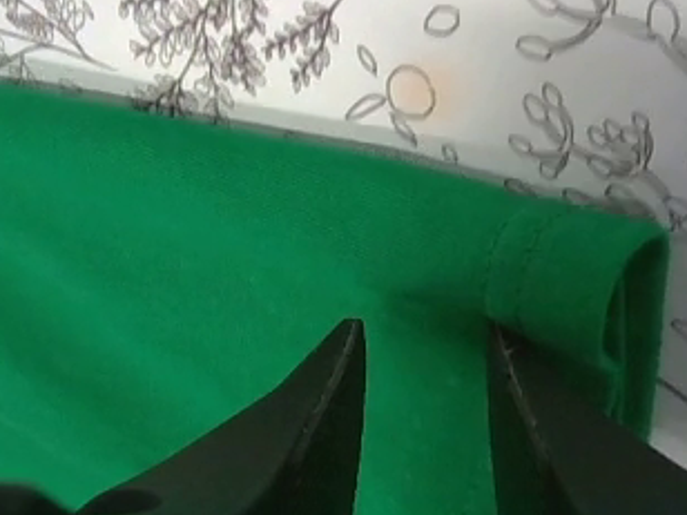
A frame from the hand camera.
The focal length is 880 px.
### The surface at (507, 261) or the surface at (206, 328), farther from camera?
surface at (206, 328)

### Quick check: how far is the surface at (206, 328) from the surface at (253, 453), in inches? Leave out the unit.
4.6

### Which of the surface at (253, 453) and the surface at (386, 435) is at the front, depth-wise?
surface at (253, 453)

### For this image, determine the depth of the surface at (456, 177). [inches] Leave out the unit.
5.7

### what is distance of the surface at (23, 123) to the camera
[inches] Leave out the unit.
8.2

